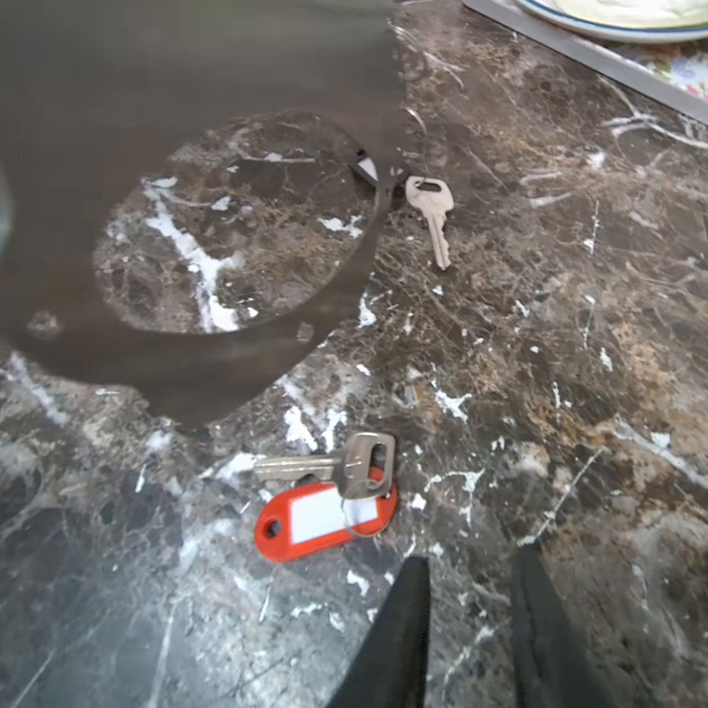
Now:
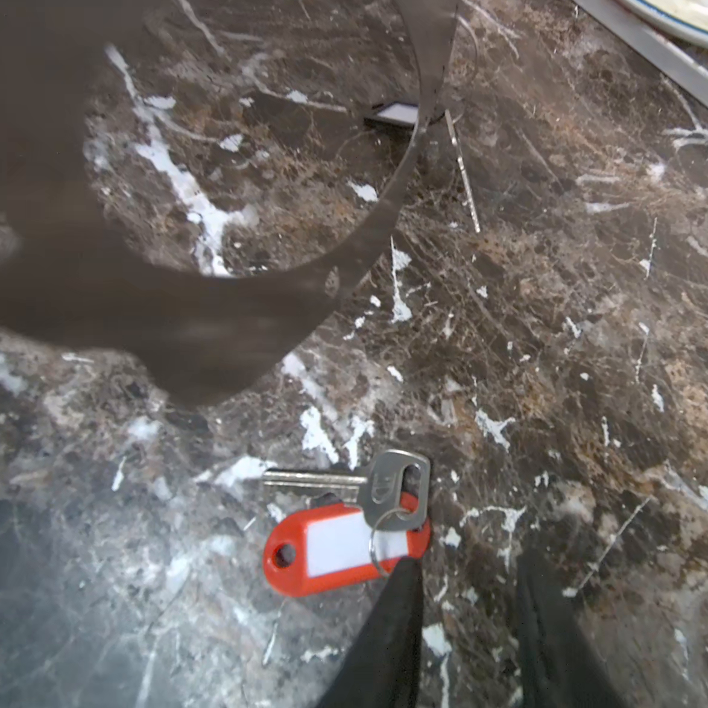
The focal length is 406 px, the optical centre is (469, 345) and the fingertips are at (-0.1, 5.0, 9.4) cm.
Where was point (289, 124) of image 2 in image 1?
[267, 180]
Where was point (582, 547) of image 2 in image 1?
[538, 499]
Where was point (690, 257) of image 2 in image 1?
[633, 230]
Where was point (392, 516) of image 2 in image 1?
[361, 486]
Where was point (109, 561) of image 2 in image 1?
[135, 547]
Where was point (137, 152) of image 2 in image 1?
[148, 225]
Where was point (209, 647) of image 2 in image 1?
[215, 610]
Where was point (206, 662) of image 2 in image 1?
[213, 623]
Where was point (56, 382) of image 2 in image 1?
[92, 412]
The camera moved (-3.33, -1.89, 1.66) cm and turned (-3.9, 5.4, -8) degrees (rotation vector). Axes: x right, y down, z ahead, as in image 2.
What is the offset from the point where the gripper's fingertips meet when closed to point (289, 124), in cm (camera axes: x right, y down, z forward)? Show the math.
Same point in image 1: (267, 180)
Lens distortion: small
Without the rotation = (267, 180) rotated by (3.9, -5.4, 8) degrees = (239, 105)
Shift in x = 239 - 289 = -50 px
Pixels from centre = 239 - 469 = -230 px
Depth = (focal length × move right - pixels from centre × move ahead) / shift = (406 × (-3.33) - (-230) × 1.66) / (-50) = (-1351.98 - (-381.8)) / (-50) = -970.18 / (-50) = 19.4 cm
Right of the camera ≈ -8.6 cm
Down from the camera ≈ -9.9 cm
From the fingertips = (right, down, depth) - fingertips = (-8.6, -9.9, 19.4) - (-0.1, 5.0, 9.4) = (-8.5, -14.9, 10.0) cm
If I closed now, would that point be between the fingertips? no
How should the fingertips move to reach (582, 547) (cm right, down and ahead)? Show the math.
Same point in image 1: (538, 499)
Lens distortion: small
Without the rotation = (538, 499) rotated by (3.9, -5.4, 8) degrees = (479, 472)
Shift in x = 479 - 582 = -103 px
Pixels from centre = 479 - 469 = 10 px
Depth = (focal length × move right - pixels from centre × move ahead) / shift = (406 × (-3.33) - 10 × 1.66) / (-103) = (-1351.98 - 16.6) / (-103) = -1368.58 / (-103) = 13.3 cm
Right of the camera ≈ 3.7 cm
Down from the camera ≈ 6.2 cm
From the fingertips = (right, down, depth) - fingertips = (3.7, 6.2, 13.3) - (-0.1, 5.0, 9.4) = (3.8, 1.2, 3.9) cm
If I closed now, would that point be between the fingertips? no
